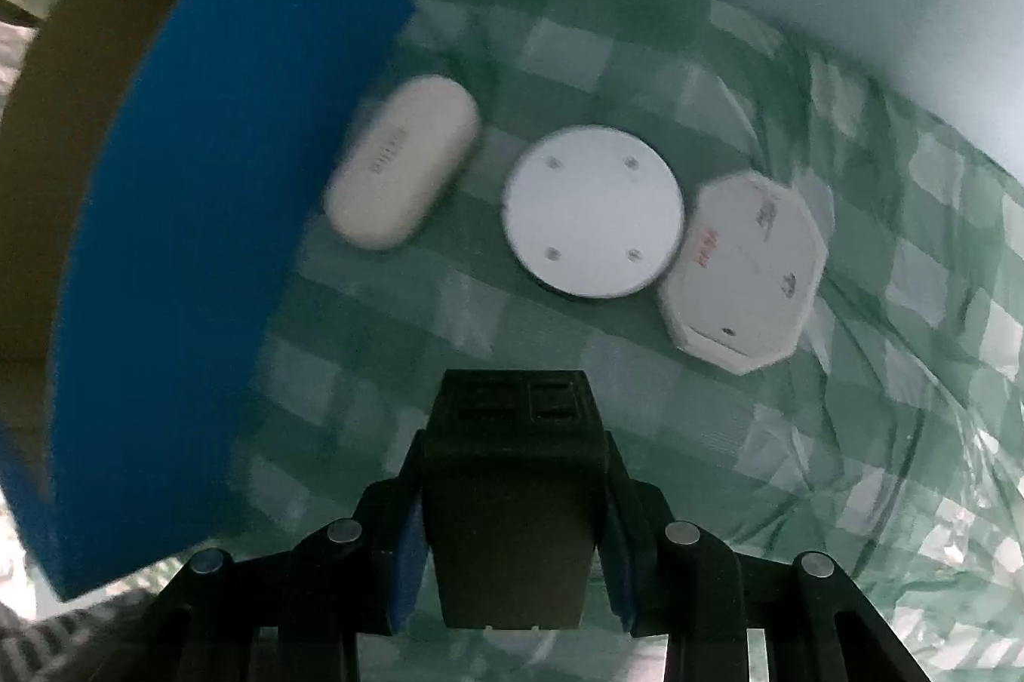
Query: Estimate the camera's range to the blue cardboard box at (185,96). (Unit: meters)
Result: 0.103 metres
Query: how far apart the white round disc at (591,202) and the blue cardboard box at (185,96)
(Unit: meters)
Result: 0.135 metres
Query: Would the white round disc at (591,202) go between two walls 0.09 metres apart? (Y/N)
Result: Y
